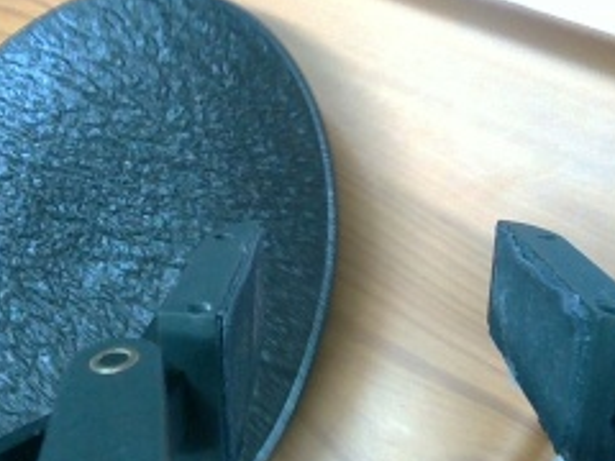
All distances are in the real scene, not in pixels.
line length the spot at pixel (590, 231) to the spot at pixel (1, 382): 8.1 inches
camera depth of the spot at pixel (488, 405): 5.7 inches
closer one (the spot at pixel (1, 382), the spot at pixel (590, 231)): The spot at pixel (590, 231)
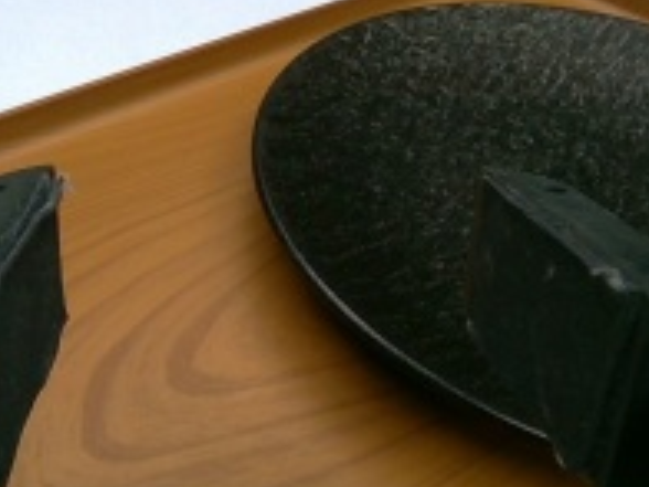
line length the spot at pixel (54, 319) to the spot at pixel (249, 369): 3.7 inches
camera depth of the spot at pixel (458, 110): 10.6 inches
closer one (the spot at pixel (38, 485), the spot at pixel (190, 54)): The spot at pixel (38, 485)
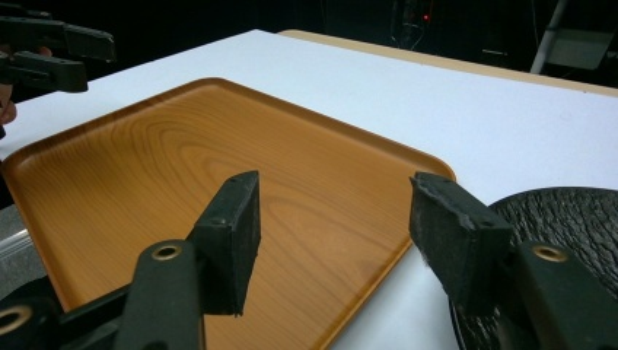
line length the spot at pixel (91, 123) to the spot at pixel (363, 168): 13.0 inches
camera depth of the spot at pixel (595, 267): 7.2 inches
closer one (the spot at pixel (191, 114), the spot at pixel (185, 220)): The spot at pixel (185, 220)
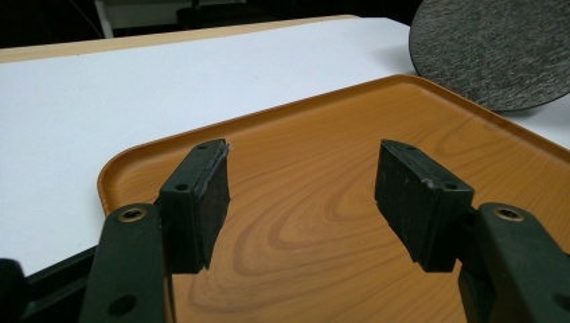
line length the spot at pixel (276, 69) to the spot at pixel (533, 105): 12.1 inches
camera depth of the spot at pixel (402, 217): 3.6 inches
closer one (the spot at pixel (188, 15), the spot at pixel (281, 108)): The spot at pixel (281, 108)
